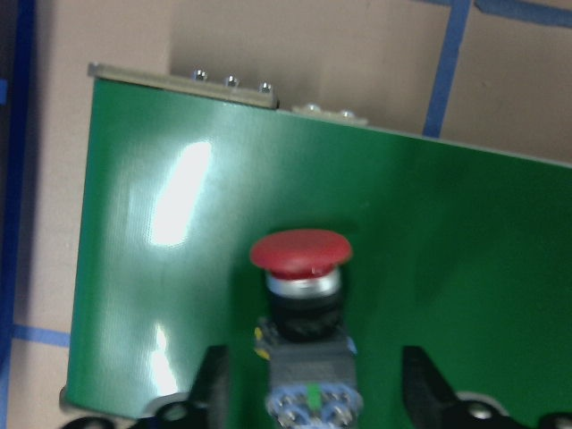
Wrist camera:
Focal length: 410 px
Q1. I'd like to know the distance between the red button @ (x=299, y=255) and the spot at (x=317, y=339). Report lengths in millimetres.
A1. Close to 37 millimetres.

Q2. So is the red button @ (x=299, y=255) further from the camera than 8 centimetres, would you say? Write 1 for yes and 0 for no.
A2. 1

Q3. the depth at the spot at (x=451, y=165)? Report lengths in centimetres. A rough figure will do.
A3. Close to 17 centimetres.

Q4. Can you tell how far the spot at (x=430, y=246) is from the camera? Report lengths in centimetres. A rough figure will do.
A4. Close to 18 centimetres.

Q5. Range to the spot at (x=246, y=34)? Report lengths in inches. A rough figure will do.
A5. 9 inches or so.

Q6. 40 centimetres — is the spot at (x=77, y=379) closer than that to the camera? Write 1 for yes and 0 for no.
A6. 1

